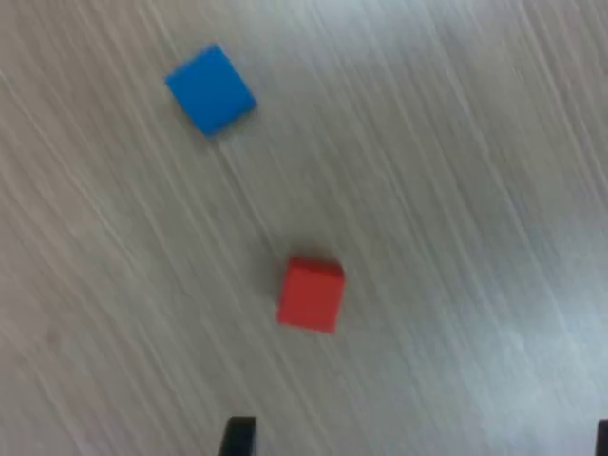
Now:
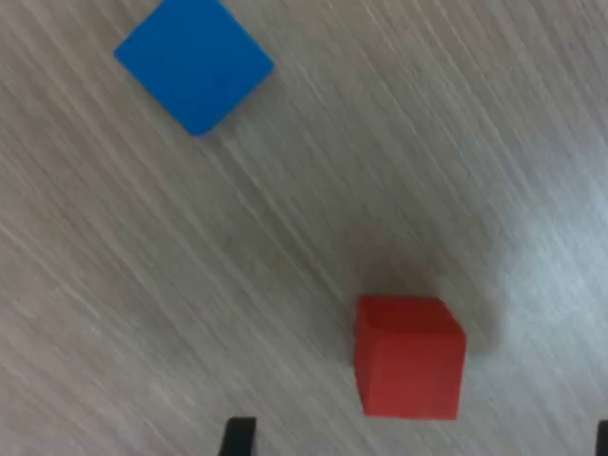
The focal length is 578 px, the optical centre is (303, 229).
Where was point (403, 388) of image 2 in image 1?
[305, 308]
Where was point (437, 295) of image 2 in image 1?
[341, 264]
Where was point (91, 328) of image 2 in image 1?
[116, 252]
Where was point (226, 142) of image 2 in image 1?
[222, 145]
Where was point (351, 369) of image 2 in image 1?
[281, 306]
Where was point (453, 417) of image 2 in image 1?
[333, 331]
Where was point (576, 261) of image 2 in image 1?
[431, 255]
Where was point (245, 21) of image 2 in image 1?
[244, 75]
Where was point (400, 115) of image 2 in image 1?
[330, 145]
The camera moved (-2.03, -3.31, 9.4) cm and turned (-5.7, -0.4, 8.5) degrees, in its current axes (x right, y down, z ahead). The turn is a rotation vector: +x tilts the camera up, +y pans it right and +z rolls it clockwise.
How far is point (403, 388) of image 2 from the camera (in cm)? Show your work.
In image 1: (305, 308)
Lens distortion: small
Without the rotation = (305, 308) rotated by (5.7, 0.4, -8.5) degrees = (316, 249)
Shift in y = 249 - 388 = -139 px
Pixels from centre = 249 - 229 = 20 px
Depth = (focal length * move down - pixels from centre * move ahead) / shift = (578 * (-3.31) - 20 * 9.4) / (-139) = (-1913.18 - 188) / (-139) = -2101.18 / (-139) = 15.1 cm
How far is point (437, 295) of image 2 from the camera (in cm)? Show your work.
In image 1: (341, 264)
Lens distortion: small
Without the rotation = (341, 264) rotated by (5.7, 0.4, -8.5) degrees = (346, 200)
Shift in y = 200 - 295 = -95 px
Pixels from centre = 200 - 229 = -29 px
Depth = (focal length * move down - pixels from centre * move ahead) / shift = (578 * (-3.31) - (-29) * 9.4) / (-95) = (-1913.18 - (-272.6)) / (-95) = -1640.58 / (-95) = 17.3 cm
